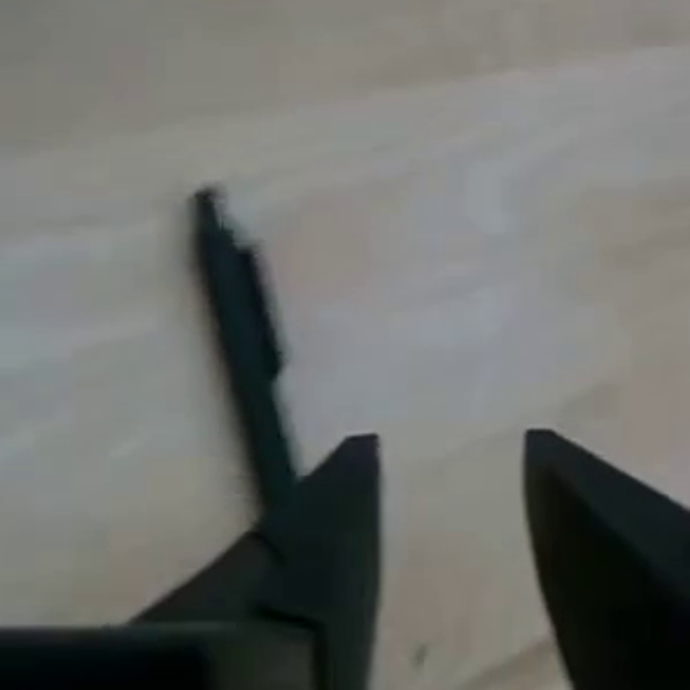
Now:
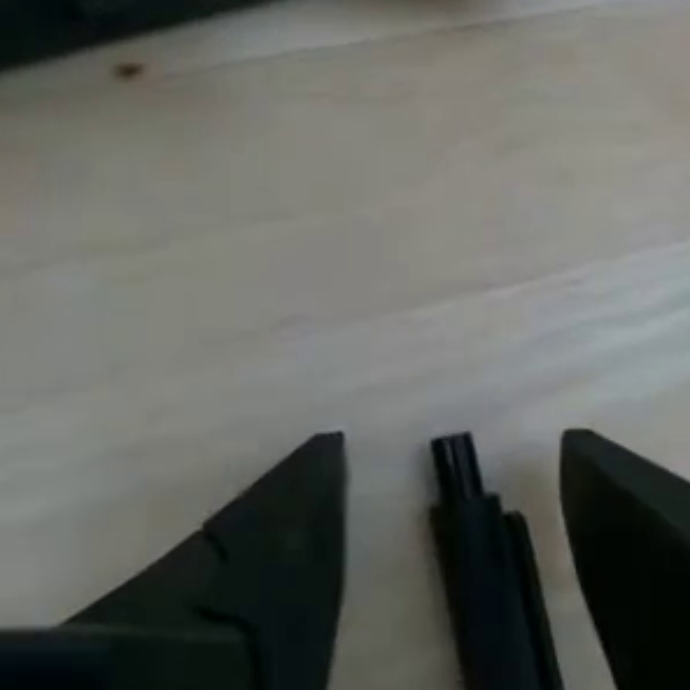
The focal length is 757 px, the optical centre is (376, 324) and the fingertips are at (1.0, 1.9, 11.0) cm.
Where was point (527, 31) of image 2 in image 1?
out of view
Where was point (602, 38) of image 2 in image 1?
out of view
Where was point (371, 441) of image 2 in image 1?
[145, 202]
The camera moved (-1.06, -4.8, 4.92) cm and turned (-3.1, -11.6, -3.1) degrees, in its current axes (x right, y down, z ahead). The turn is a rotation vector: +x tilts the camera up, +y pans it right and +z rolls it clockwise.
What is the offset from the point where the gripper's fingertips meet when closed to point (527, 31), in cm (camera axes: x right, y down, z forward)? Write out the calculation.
Match in image 1: out of view, so can't triangulate
Estimated depth ≈ 12.1 cm
Right of the camera = (x − centre x) × depth ÷ focal length = (527 − 376) × 12.1 ÷ 757 = 2.4 cm
Down from the camera = (y − centre y) × depth ÷ focal length = (31 − 324) × 12.1 ÷ 757 = -4.7 cm
From the fingertips = (right, down, depth) − fingertips = (2.4, -4.7, 12.1) − (1.0, 1.9, 11.0) = (1.4, -6.6, 1.1) cm
Would the fingertips close on that exact spot? no
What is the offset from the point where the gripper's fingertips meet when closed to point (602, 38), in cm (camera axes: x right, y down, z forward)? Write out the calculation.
Match in image 1: out of view, so can't triangulate
Estimated depth ≈ 12.3 cm
Right of the camera = (x − centre x) × depth ÷ focal length = (602 − 376) × 12.3 ÷ 757 = 3.7 cm
Down from the camera = (y − centre y) × depth ÷ focal length = (38 − 324) × 12.3 ÷ 757 = -4.6 cm
From the fingertips = (right, down, depth) − fingertips = (3.7, -4.6, 12.3) − (1.0, 1.9, 11.0) = (2.7, -6.5, 1.3) cm
Would the fingertips close on that exact spot? no
